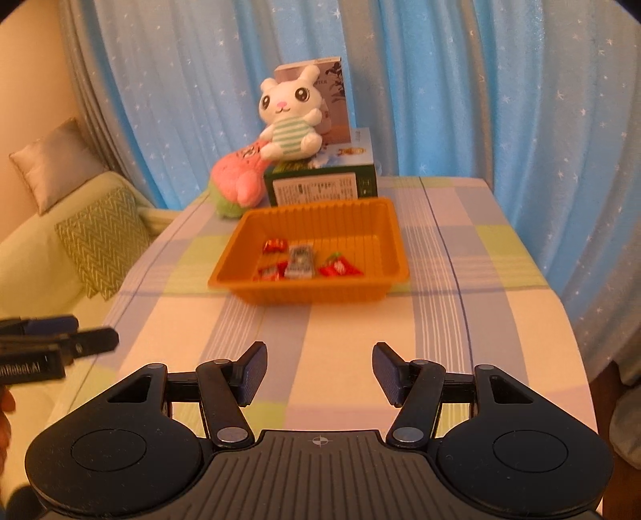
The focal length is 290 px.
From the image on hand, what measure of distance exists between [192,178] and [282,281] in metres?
1.09

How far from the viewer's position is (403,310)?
1.351ft

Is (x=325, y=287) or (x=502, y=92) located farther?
(x=502, y=92)

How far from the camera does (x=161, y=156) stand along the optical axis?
1.18 metres

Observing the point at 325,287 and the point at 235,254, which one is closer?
the point at 325,287

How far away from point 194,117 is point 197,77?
0.18 m

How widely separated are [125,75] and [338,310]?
1.38m

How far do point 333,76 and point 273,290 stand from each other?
437 mm

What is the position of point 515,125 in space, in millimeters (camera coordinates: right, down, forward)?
(501, -387, 572)

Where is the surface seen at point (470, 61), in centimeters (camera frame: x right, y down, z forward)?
(34.0, -48.7, 48.0)

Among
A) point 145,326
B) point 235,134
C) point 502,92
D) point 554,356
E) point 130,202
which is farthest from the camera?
point 130,202

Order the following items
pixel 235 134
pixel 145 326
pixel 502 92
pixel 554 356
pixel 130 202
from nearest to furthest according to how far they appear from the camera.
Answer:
pixel 554 356 < pixel 145 326 < pixel 502 92 < pixel 235 134 < pixel 130 202

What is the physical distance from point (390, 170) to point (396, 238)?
16.10 inches

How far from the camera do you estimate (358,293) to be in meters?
0.40

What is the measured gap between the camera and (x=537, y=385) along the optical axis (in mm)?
279

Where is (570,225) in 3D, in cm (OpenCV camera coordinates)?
(72.7, -15.0, 63.1)

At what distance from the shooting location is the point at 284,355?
1.271 ft

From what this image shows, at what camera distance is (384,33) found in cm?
51.9

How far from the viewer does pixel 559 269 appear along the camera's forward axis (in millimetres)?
761

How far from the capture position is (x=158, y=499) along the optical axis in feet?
0.12

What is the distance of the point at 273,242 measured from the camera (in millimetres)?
543

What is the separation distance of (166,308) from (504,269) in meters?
0.59

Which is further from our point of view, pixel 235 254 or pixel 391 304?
pixel 235 254
